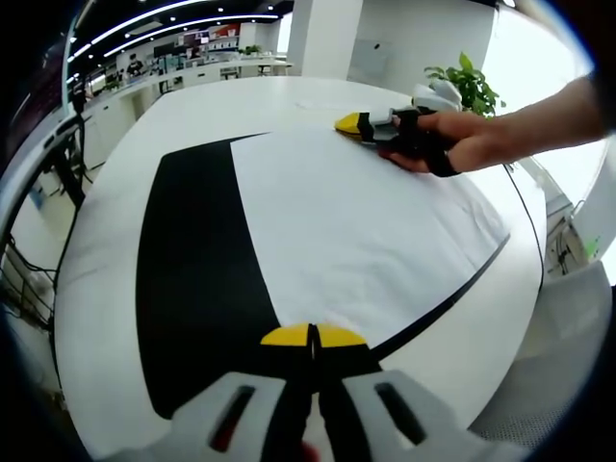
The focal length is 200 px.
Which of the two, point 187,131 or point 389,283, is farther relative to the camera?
point 187,131

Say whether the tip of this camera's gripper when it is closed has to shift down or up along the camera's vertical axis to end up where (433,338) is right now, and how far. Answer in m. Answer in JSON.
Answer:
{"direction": "down", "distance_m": 0.026}

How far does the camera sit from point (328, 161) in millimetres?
244

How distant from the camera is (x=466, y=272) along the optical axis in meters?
0.155

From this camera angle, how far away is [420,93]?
201 millimetres

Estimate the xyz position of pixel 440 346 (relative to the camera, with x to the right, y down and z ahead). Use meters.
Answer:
(0.103, 0.092, 0.117)

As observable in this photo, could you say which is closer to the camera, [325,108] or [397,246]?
[397,246]

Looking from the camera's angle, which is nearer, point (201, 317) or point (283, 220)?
point (201, 317)

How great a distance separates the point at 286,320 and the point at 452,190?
0.946 ft

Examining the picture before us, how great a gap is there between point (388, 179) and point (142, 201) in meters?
0.296

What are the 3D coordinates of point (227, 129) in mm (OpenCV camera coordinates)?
(-142, -174, 297)

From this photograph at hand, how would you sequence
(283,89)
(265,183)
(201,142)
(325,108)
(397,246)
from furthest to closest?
1. (283,89)
2. (325,108)
3. (201,142)
4. (265,183)
5. (397,246)

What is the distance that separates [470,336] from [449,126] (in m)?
0.217

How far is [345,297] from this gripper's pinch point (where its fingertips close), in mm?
32

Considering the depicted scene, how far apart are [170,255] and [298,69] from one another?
294.7 centimetres

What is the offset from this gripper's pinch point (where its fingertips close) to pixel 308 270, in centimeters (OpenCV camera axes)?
(-0.5, -2.9, 3.2)

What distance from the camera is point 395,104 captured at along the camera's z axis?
0.649 metres

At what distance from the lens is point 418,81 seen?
73.66 inches

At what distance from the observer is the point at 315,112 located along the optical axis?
0.390 meters

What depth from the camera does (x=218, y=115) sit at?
346 mm

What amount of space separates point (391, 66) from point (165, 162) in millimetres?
3284

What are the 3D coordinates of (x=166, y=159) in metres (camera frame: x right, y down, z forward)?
(-0.209, -0.105, 0.229)

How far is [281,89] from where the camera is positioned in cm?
54.4

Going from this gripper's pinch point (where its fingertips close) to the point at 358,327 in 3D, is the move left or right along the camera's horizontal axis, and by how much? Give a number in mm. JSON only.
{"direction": "right", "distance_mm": 29}

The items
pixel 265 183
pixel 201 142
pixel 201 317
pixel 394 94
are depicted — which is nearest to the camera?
pixel 201 317

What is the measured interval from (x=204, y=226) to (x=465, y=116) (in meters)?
0.294

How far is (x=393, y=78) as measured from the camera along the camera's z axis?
2.168 meters
